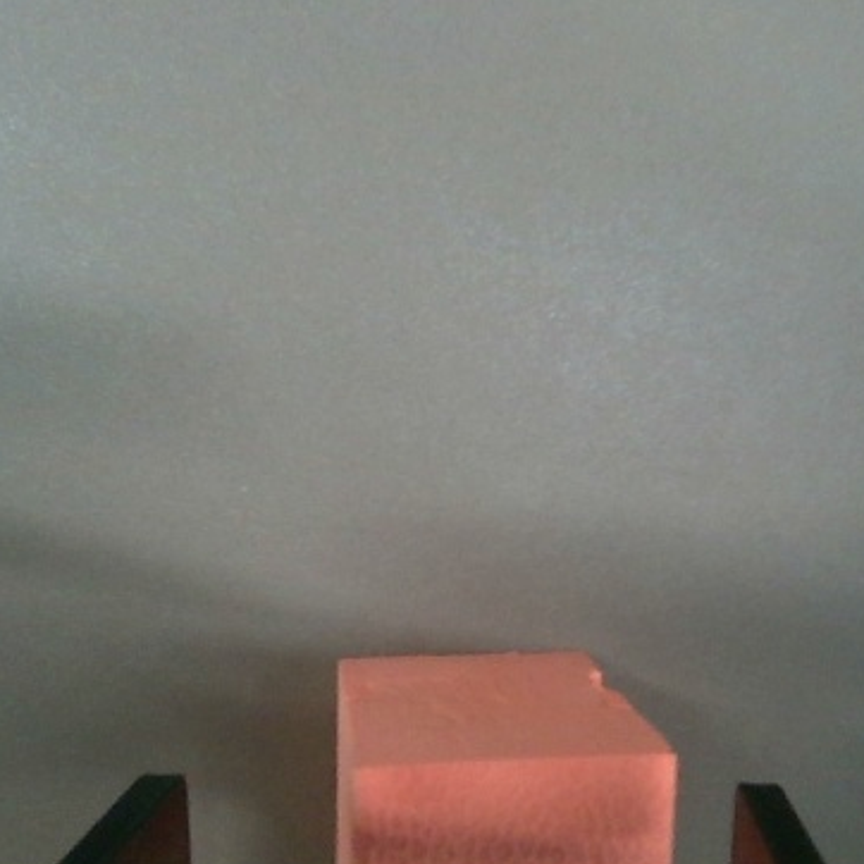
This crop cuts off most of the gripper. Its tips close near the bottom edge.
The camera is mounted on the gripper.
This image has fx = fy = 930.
Quick one: depth of the orange block at (504,786)?
Answer:
I'd estimate 15.2 centimeters.
For a straight-on approach to the orange block at (504,786), what lateral and vertical repositioning does the gripper need first?
Answer:
Adjust 0.8 centimeters right and 1.4 centimeters up.
